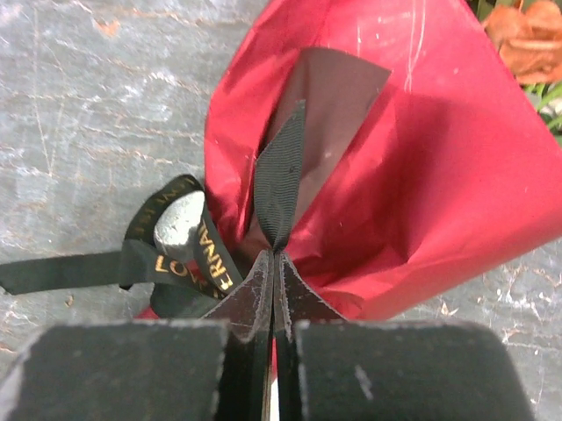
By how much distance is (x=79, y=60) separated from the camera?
25.9 centimetres

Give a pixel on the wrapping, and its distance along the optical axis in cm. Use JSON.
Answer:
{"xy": [421, 175], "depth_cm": 20.6}

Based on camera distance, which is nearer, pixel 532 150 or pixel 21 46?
pixel 532 150

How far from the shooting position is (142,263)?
0.190m

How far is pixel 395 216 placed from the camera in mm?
216

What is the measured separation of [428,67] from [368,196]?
8.6 cm

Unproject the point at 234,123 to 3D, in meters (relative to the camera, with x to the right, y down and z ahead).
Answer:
(-0.030, -0.059, 0.228)

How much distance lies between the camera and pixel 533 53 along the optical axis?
0.176 meters

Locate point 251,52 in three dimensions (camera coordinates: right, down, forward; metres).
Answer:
(-0.018, -0.101, 0.217)

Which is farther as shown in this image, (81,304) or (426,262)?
(81,304)

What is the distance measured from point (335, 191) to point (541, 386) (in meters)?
0.216

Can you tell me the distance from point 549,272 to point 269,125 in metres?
0.233

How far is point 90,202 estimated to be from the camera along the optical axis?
0.855 feet

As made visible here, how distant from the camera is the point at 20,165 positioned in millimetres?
261

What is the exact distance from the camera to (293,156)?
5.78 inches

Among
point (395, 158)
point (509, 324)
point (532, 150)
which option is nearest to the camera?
point (532, 150)

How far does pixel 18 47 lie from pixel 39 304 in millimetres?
198

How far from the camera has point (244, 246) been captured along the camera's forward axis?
225 mm
